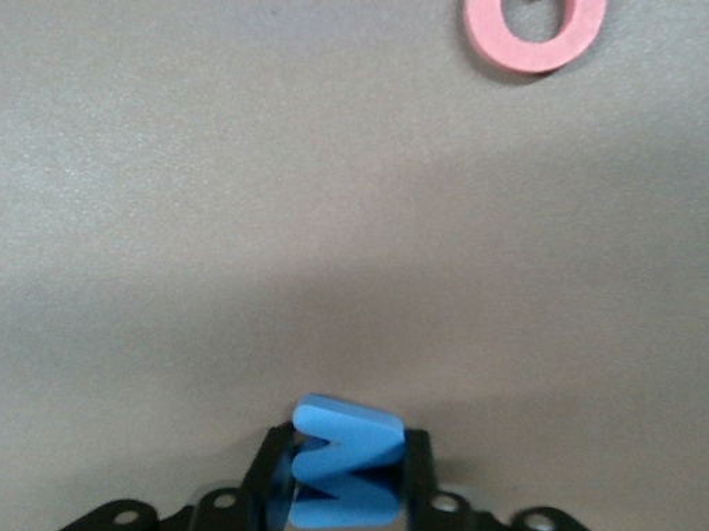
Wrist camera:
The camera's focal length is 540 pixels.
Prompt: Depth to the surface at (124, 189), please. Measure in inches. Tell me briefly.
Response: Depth: 5.9 inches.

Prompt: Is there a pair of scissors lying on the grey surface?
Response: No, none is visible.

Prompt: So is the surface at (309, 56) further from the camera than 2.5 inches, would you say?
Response: yes

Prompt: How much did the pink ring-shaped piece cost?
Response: I can't tell its price from the photo.

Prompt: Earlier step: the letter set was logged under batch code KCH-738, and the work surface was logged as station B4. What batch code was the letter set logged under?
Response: KCH-738

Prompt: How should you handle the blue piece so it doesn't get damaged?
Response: Hold it with a light, steady grip, since it may be soft enough to dent if squeezed hard.

Prompt: How much distance separates the camera from the blue zigzag letter @ (342, 467) in inches? Tell me briefly.
Response: Roughly 5.9 inches.

Prompt: How far from the blue zigzag letter @ (342, 467) is the surface at (75, 470) in inches? Tell me briefly.
Response: Best guess: 3.3 inches.

